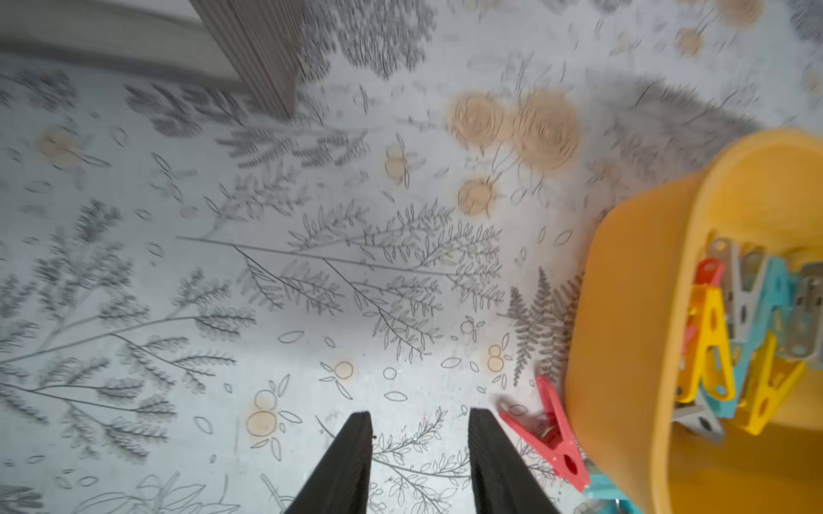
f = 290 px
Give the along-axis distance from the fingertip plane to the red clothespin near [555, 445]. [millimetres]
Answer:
27 millimetres
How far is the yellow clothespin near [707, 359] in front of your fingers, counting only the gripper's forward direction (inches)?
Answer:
2.0 inches
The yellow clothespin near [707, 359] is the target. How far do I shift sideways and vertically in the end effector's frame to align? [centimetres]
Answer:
right by 15.5 centimetres, then down by 2.6 centimetres
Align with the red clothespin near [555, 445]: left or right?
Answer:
right
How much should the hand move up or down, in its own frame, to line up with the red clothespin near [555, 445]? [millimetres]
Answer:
down by 57 millimetres
